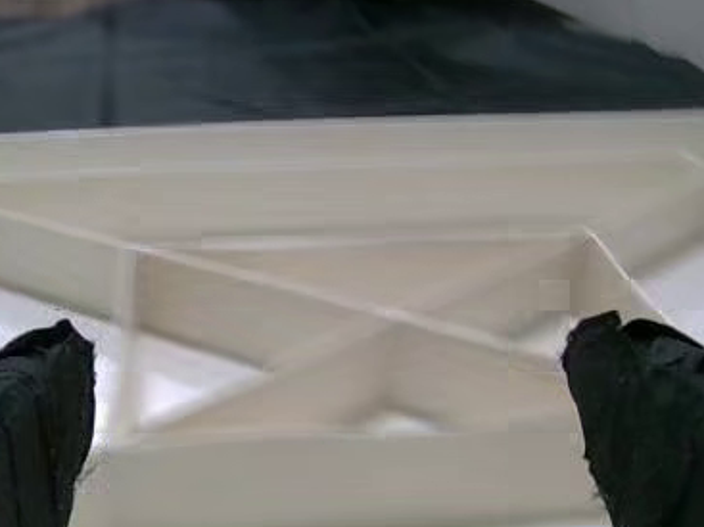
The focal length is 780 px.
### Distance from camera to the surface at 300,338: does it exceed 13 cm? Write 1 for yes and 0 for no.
1

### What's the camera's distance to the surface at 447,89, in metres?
Around 0.578 m

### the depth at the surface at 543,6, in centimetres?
Around 83.2 cm

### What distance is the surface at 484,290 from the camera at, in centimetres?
Around 27.4 cm

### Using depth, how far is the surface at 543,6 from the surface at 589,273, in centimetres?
Around 61.2 cm

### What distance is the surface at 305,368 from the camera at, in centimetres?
Around 22.1 cm

